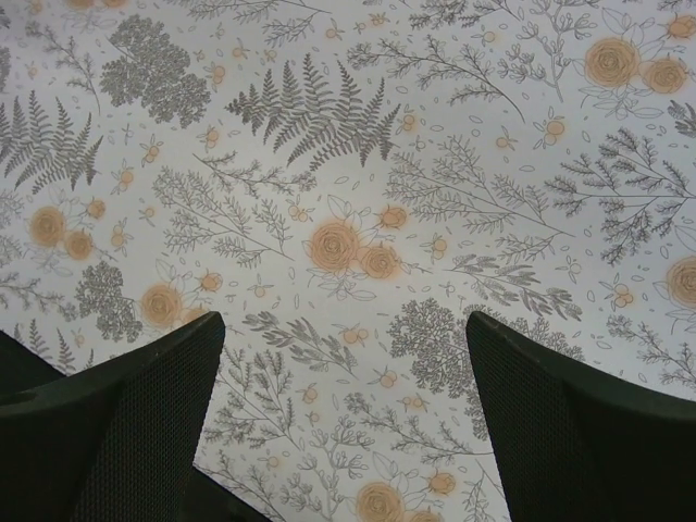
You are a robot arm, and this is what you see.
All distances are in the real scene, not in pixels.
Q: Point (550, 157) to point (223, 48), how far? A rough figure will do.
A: 12in.
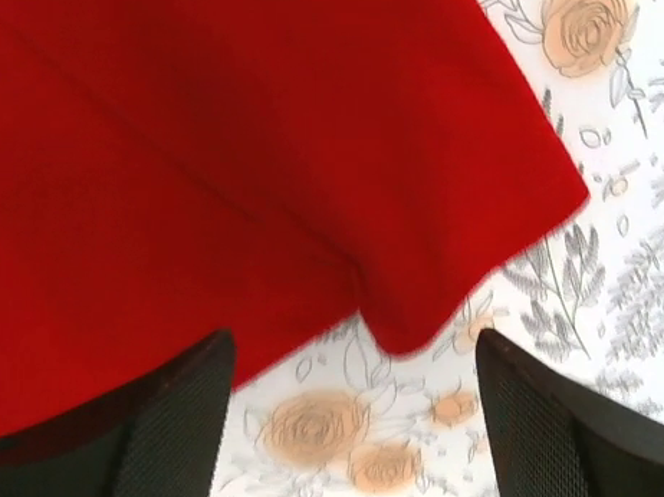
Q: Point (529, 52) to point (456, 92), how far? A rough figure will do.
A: 1in.
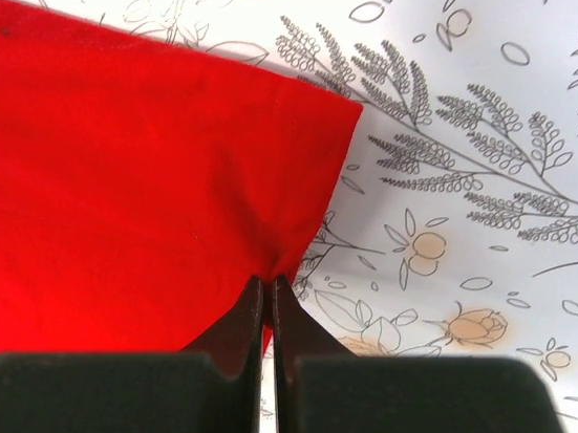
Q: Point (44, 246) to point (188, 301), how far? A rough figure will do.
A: 3in.
